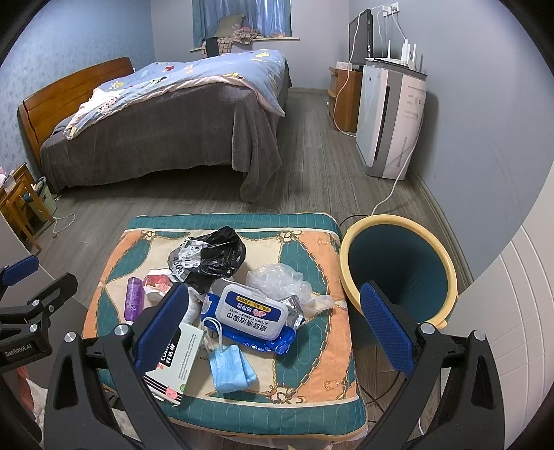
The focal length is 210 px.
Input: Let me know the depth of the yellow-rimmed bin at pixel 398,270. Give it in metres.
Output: 0.469
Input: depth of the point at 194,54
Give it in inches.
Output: 90.7
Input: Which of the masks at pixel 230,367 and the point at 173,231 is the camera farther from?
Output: point at 173,231
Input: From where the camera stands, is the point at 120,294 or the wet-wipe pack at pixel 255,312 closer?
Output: wet-wipe pack at pixel 255,312
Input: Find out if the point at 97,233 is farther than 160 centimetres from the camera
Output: no
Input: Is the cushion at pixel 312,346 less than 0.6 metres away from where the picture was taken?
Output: yes
